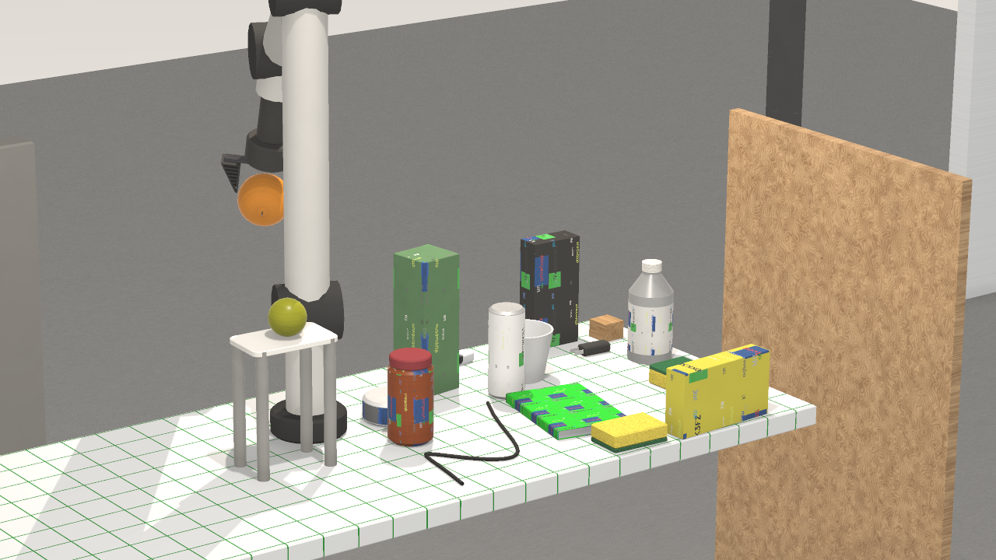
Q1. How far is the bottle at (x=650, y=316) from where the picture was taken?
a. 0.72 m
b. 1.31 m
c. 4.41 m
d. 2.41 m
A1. c

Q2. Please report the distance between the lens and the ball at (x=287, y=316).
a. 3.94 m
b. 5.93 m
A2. a

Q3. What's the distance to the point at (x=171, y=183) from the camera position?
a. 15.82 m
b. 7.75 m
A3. b

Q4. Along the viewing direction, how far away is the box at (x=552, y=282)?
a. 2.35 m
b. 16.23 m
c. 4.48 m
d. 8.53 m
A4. c

